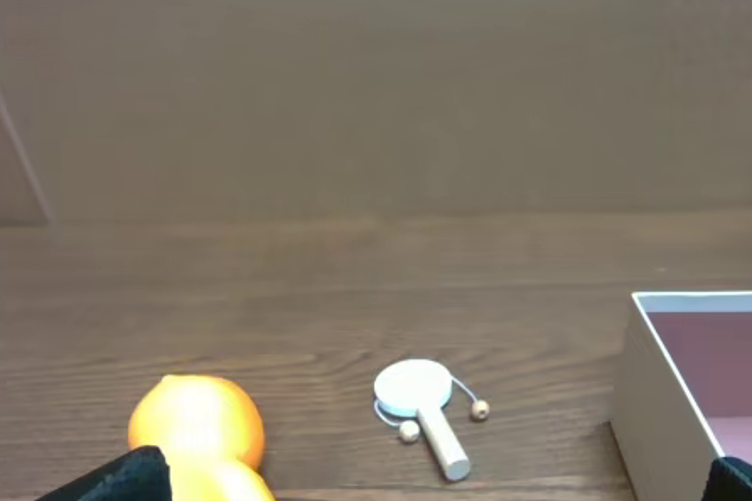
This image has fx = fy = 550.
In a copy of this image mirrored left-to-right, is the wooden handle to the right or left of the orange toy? left
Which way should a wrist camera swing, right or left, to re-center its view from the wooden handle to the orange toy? left
